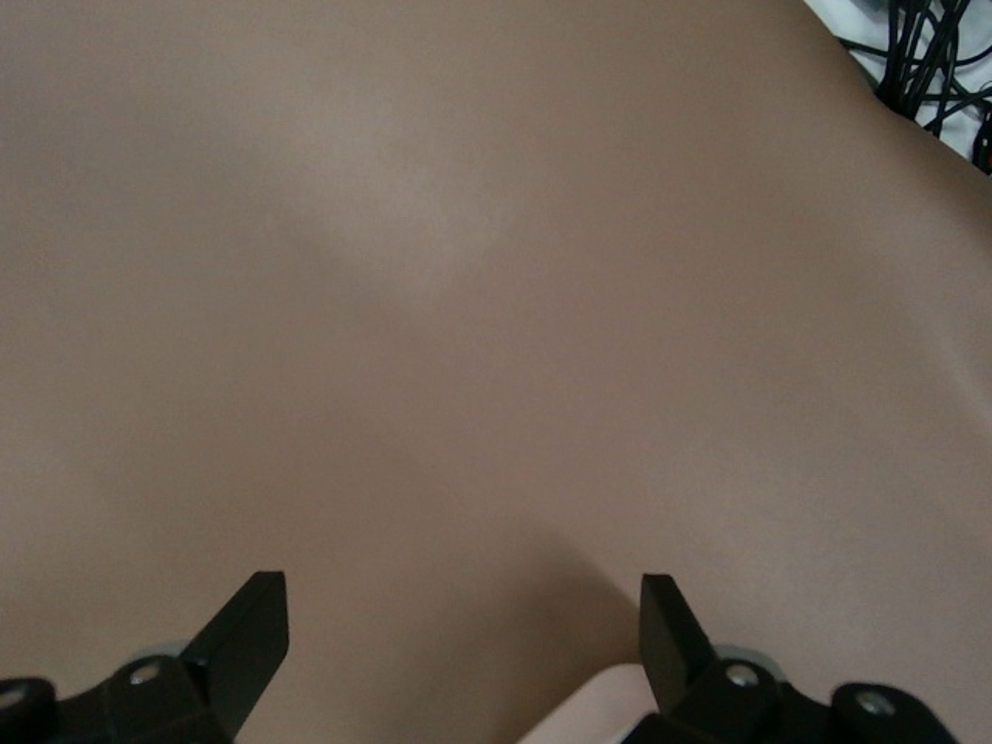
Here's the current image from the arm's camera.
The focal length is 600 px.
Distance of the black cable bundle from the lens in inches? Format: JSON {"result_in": 17.8}
